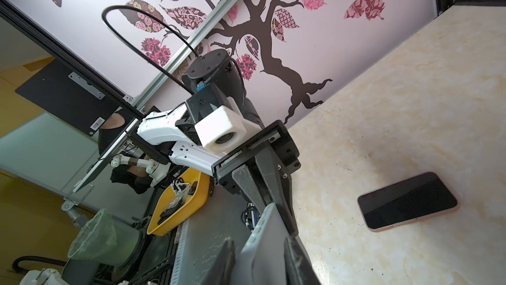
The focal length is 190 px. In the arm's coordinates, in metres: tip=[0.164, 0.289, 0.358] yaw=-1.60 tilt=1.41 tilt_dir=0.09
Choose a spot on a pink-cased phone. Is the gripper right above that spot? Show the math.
Pink-cased phone: at (408, 200)
Where the gripper would land: (257, 247)
Gap right in the picture ≈ 0.113 m
Gap up in the picture ≈ 0.167 m
Picture right, in the arm's axes = (cos(yaw), sin(yaw)) = (cos(-1.60), sin(-1.60)) = (-0.029, -1.000)
Picture up, in the arm's axes = (-sin(yaw), cos(yaw)) = (1.000, -0.029)
Move = gap right × picture right + gap up × picture up = 0.113 × (-0.029, -1.000) + 0.167 × (1.000, -0.029) = (0.164, -0.118) m
Goal = tip + move = (0.164, 0.289) + (0.164, -0.118) = (0.328, 0.171) m
Length of the move = √(0.164² + (-0.118)²) = 0.202 m
Lined up (within 0.02 m)? 0.202 ≥ 0.02, so no
